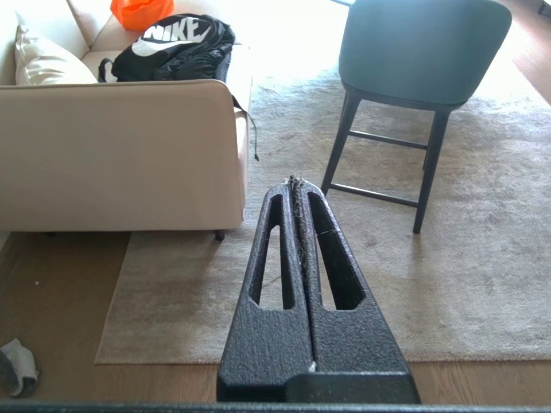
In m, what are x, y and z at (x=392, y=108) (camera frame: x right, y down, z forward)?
(0.589, -0.493, 1.880)

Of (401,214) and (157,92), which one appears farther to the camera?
(401,214)

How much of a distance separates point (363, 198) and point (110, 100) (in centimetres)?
99.5

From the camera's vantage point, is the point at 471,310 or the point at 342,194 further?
the point at 342,194

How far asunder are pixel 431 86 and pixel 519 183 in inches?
32.97

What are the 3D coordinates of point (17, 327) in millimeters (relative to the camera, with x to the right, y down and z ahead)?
(-816, 382, 1122)

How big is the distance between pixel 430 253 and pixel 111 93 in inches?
44.08

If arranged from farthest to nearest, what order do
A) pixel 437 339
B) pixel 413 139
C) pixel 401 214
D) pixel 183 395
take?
pixel 413 139 → pixel 401 214 → pixel 437 339 → pixel 183 395

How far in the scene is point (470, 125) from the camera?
1.781m

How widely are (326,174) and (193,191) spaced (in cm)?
50.5

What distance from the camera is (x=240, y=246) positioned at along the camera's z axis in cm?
131.8

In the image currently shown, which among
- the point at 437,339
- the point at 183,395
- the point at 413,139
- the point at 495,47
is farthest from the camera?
the point at 413,139

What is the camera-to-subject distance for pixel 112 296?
1.189m

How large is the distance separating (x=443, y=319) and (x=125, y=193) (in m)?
1.036

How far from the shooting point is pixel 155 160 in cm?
96.7

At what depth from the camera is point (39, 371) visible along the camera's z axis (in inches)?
40.96

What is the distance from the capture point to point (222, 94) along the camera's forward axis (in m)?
0.842

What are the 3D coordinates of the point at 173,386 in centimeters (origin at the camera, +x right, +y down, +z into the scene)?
(-28.9, 50.8, 101.6)

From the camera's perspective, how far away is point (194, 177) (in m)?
1.019

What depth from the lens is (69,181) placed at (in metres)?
1.015

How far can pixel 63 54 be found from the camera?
1.098m

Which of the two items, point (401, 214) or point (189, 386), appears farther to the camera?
point (401, 214)

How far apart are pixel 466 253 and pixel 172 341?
103.2 cm
